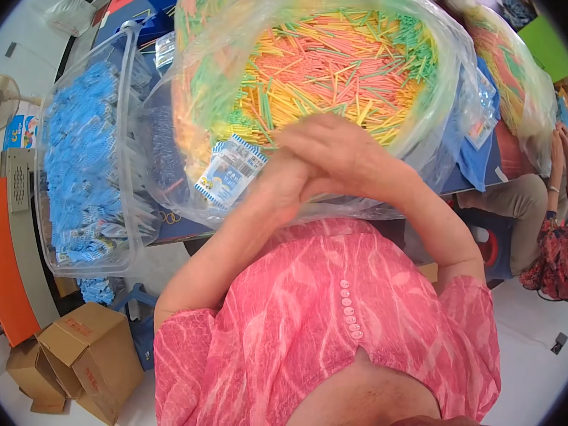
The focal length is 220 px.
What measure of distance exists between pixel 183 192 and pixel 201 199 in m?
0.034

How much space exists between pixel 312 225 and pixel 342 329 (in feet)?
0.536

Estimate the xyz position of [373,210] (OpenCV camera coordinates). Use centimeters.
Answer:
(14.5, -0.4, 33.2)

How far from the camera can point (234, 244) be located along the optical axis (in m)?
0.252

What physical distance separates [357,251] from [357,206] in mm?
82

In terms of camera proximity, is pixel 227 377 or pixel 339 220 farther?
pixel 339 220

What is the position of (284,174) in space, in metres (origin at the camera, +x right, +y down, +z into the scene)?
(0.001, -0.042, 0.240)

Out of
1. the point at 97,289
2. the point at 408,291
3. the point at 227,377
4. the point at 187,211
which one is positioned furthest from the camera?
the point at 97,289

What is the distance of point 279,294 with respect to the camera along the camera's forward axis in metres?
0.225

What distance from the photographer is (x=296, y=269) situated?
25.6 cm

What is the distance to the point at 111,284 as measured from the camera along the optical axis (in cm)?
89.4

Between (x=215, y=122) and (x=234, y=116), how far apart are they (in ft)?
0.101

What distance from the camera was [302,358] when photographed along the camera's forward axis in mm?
162

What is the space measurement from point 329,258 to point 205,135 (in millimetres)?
258

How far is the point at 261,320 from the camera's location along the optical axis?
194 millimetres

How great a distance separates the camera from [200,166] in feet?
1.113

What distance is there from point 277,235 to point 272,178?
102 mm

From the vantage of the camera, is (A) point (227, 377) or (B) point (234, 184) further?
(B) point (234, 184)

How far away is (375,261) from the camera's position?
27.0cm

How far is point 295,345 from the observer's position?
0.576 feet

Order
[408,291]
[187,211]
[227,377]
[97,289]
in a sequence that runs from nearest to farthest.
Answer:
[227,377] → [408,291] → [187,211] → [97,289]

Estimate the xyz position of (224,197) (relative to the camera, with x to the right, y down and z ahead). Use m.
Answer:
(-0.092, -0.024, 0.330)
